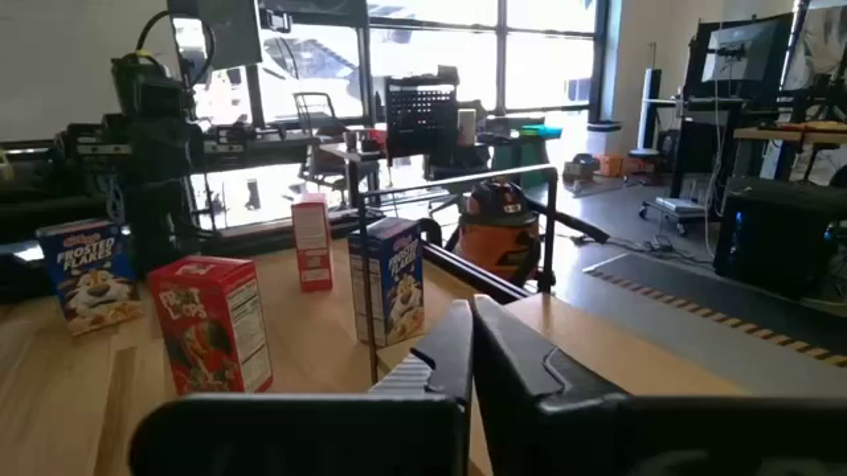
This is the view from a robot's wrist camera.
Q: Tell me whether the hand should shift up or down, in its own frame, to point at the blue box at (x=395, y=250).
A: down
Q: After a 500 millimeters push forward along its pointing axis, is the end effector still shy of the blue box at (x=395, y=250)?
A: no
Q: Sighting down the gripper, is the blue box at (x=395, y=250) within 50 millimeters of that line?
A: no
